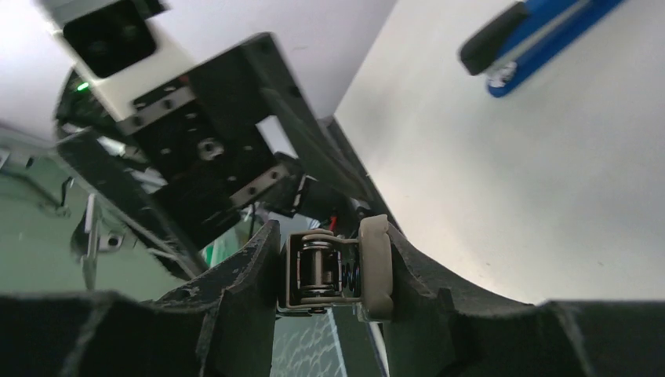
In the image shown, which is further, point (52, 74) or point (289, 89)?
point (52, 74)

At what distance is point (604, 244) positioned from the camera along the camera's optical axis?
215mm

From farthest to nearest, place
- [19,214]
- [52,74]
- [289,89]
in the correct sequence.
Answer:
1. [19,214]
2. [52,74]
3. [289,89]

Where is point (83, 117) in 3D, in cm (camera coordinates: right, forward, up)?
(-17.9, 23.6, 5.1)

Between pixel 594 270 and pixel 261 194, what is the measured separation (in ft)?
0.750

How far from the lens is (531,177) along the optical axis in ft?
0.902

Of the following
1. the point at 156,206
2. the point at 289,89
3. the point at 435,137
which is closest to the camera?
the point at 156,206

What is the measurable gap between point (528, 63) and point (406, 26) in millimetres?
309

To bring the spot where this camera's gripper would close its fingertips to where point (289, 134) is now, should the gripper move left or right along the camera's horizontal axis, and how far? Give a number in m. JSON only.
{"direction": "left", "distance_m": 0.028}

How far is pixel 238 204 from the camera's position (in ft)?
0.781

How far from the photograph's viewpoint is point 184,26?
647 mm

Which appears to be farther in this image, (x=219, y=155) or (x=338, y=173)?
(x=219, y=155)

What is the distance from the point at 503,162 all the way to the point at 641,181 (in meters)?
0.106

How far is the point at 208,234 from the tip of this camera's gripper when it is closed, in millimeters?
114

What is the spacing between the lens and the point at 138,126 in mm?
200

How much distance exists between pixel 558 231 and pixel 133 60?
30.4 centimetres

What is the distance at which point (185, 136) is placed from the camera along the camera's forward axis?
8.55 inches

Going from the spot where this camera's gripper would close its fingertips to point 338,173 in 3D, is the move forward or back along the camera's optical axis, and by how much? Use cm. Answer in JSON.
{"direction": "forward", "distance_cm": 4.6}

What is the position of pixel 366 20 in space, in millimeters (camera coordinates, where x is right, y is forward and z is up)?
(65, 707, 355)

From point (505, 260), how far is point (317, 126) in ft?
0.616

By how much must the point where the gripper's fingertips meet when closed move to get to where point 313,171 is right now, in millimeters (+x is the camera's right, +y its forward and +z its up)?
(-13, 73, 28)

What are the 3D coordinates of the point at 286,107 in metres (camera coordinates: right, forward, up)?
(-0.030, 0.207, 0.050)

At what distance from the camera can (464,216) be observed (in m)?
0.324

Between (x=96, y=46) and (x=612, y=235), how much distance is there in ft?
1.066

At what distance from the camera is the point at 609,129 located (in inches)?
9.23

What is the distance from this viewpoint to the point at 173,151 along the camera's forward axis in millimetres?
216

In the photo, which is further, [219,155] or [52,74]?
[52,74]
